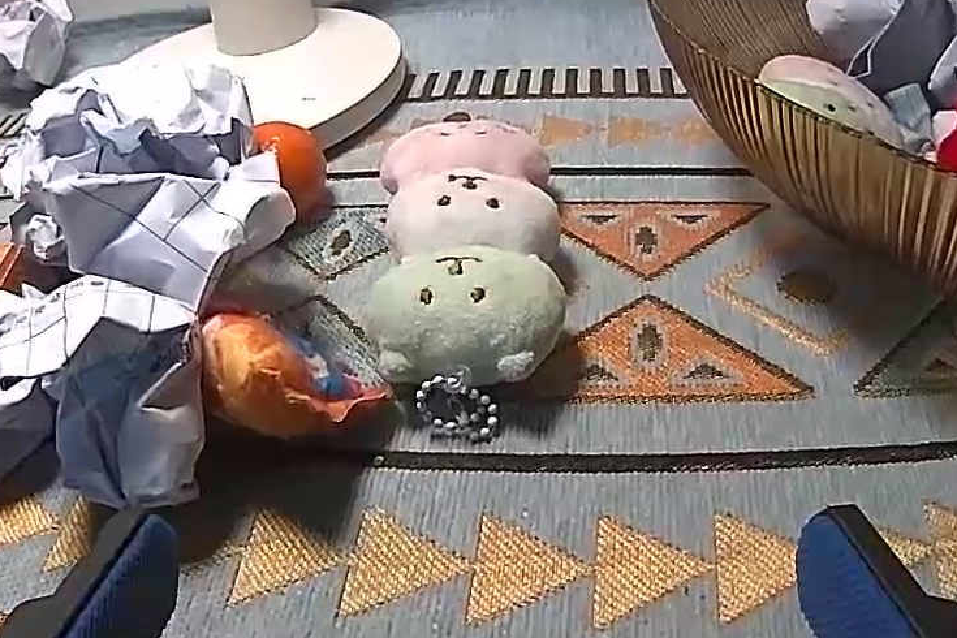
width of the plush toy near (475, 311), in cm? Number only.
3.1

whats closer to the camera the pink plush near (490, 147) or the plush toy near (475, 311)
plush toy

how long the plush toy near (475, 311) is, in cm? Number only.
5.0

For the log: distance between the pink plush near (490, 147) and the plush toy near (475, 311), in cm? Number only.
7.7

